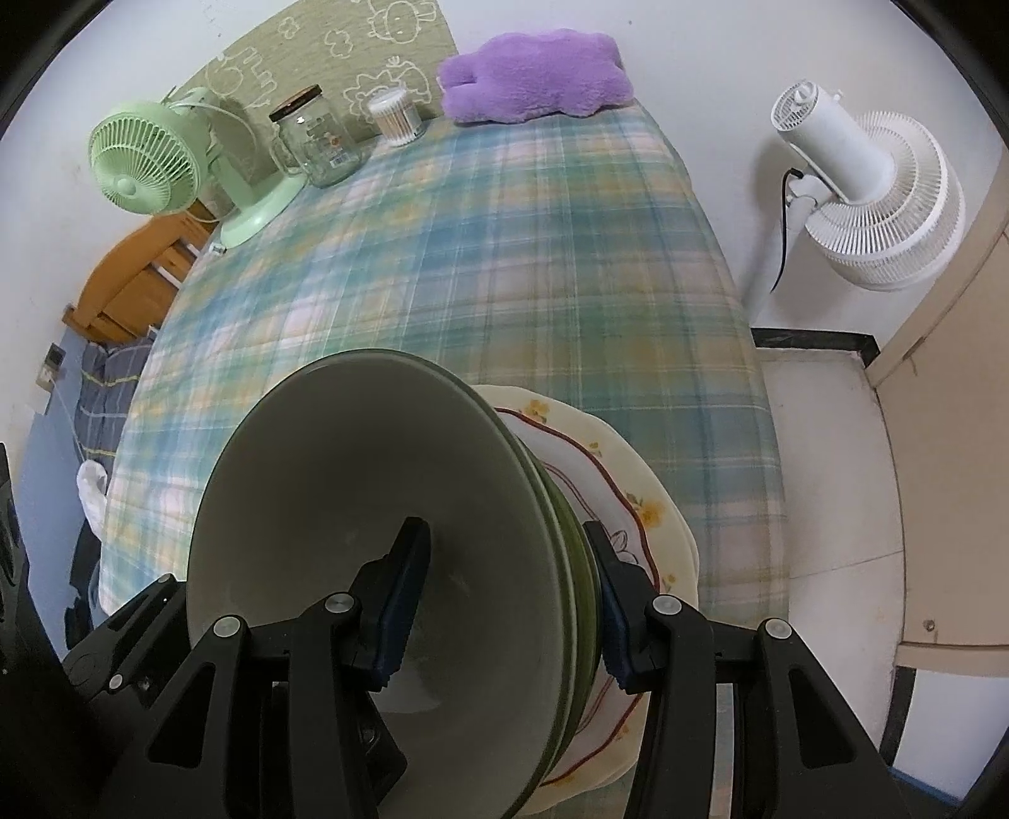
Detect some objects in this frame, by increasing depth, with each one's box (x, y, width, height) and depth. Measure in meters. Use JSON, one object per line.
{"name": "white floral plate", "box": [474, 386, 225, 429], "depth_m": 0.144}
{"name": "glass jar", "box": [269, 84, 92, 104], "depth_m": 0.326}
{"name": "cotton swab container", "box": [368, 87, 55, 59], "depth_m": 0.345}

